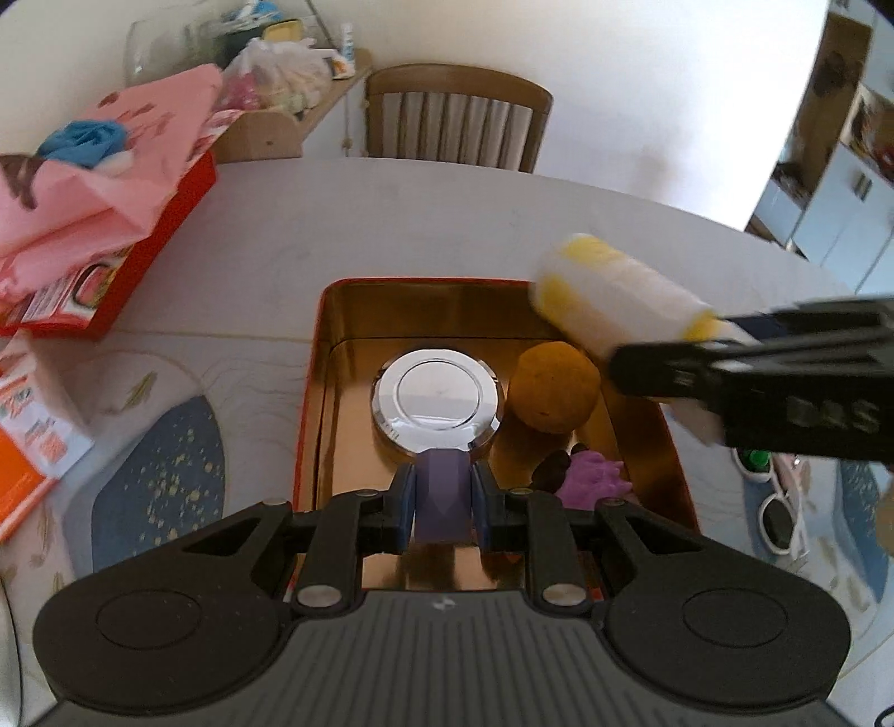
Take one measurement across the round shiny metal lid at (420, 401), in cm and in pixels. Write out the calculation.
True size ≈ 7.4 cm
Endpoints: (371, 405), (503, 396)
Apparent size = √((503 − 371)² + (405 − 396)²) = 132 px
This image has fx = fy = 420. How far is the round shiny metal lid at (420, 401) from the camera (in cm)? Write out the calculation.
Depth = focal length × true size / apparent size = 420 × 7.4 / 132 = 23.5 cm
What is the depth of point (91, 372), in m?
0.25
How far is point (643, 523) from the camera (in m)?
0.08
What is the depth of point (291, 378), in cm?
26.8
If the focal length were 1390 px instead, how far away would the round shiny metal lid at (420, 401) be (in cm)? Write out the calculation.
Depth = focal length × true size / apparent size = 1390 × 7.4 / 132 = 77.9 cm
